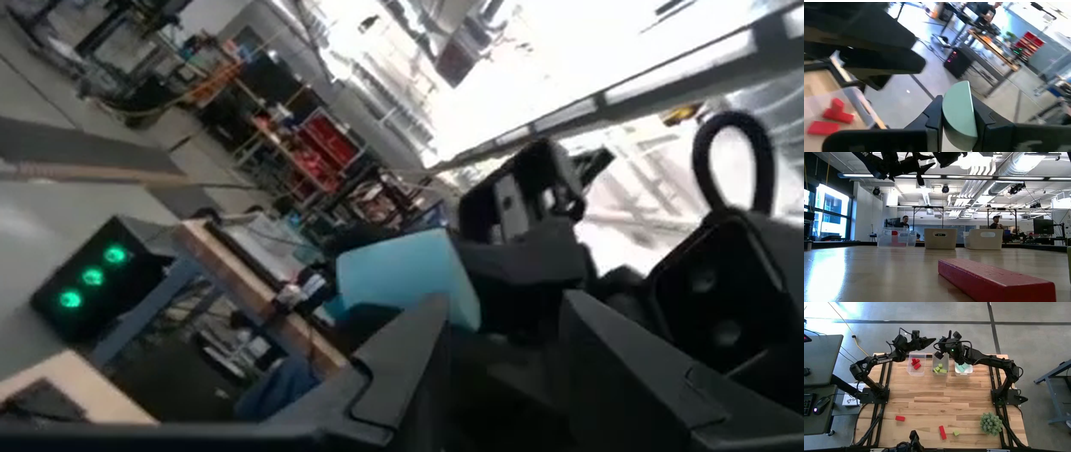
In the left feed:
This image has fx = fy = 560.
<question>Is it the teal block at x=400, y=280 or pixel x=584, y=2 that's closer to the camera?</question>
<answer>It's the teal block at x=400, y=280.</answer>
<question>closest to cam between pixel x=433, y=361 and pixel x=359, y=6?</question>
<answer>Pixel x=433, y=361, I think.</answer>
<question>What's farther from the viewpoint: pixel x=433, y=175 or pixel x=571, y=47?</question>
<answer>Pixel x=433, y=175 is further away.</answer>
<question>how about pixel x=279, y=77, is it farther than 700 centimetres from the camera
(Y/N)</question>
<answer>N</answer>
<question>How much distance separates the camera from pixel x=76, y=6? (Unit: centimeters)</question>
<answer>I'd estimate 527 centimetres.</answer>
